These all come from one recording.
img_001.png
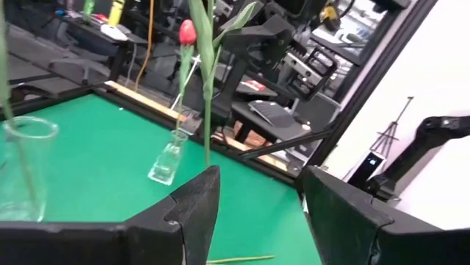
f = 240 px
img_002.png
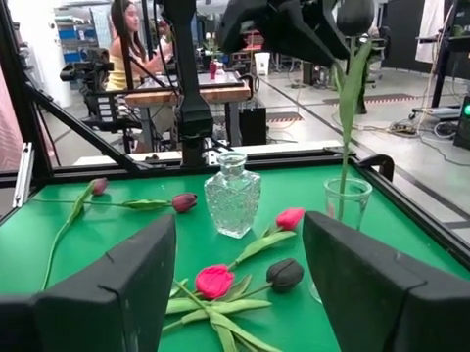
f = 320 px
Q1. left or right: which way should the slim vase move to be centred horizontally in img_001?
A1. Right

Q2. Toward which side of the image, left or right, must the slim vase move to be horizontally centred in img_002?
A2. Left

